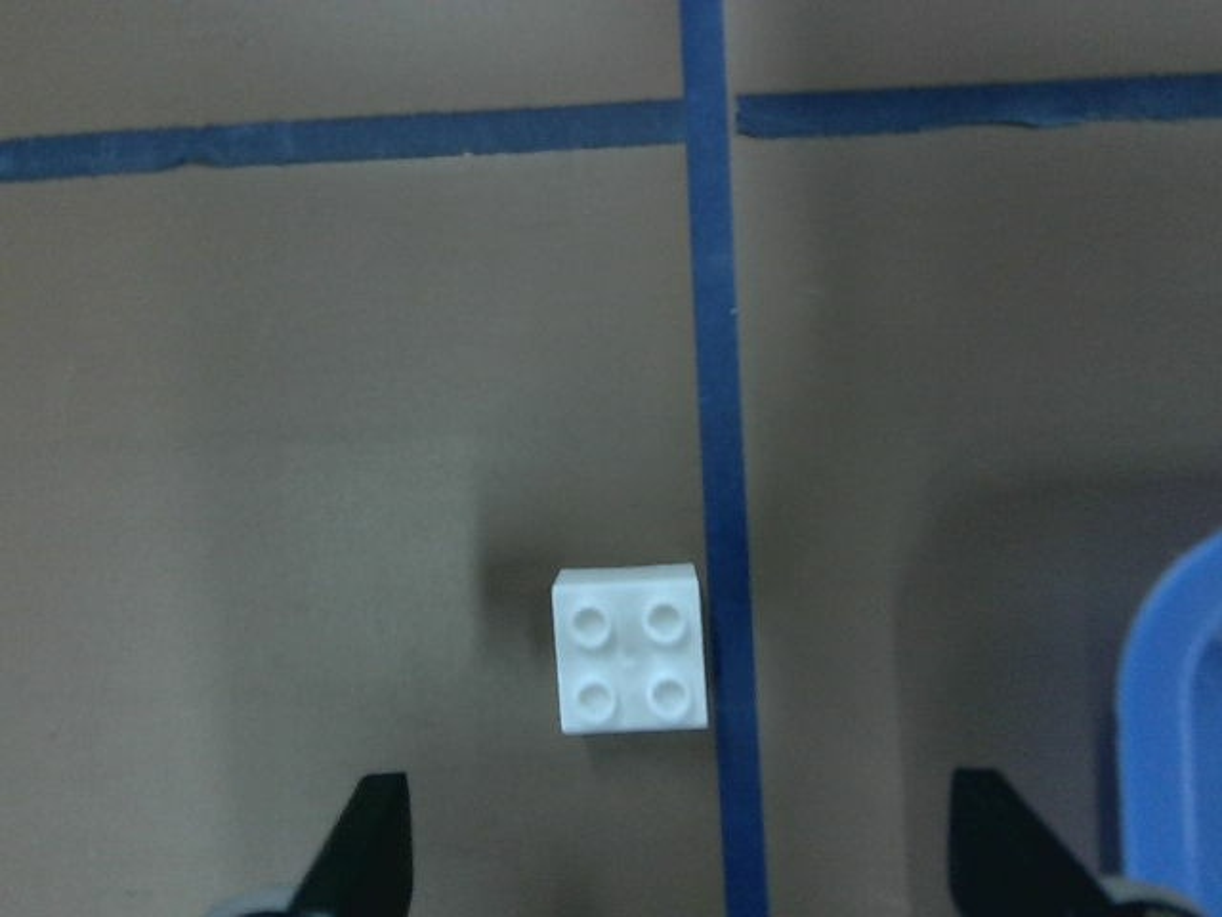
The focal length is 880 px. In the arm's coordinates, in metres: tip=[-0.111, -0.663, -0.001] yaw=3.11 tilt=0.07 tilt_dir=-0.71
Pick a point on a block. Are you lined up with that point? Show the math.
Block: at (631, 631)
Going straight down, the gripper lands at: (682, 734)
Error right in the image ≈ -0.010 m
Error up in the image ≈ 0.025 m
Image right, in the arm's axes = (cos(yaw), sin(yaw)) = (cos(3.11), sin(3.11)) = (-1.000, 0.032)
Image up, in the arm's axes = (-sin(yaw), cos(yaw)) = (-0.032, -1.000)
Move = error right · image right + error up · image up = -0.010 · (-1.000, 0.032) + 0.025 · (-0.032, -1.000) = (0.009, -0.025) m
New position = tip + move = (-0.111, -0.663) + (0.009, -0.025) = (-0.102, -0.688) m
Distance to move = √(0.009² + (-0.025)²) = 0.027 m
Lined up (within 0.02 m)? 0.027 ≥ 0.02, so no
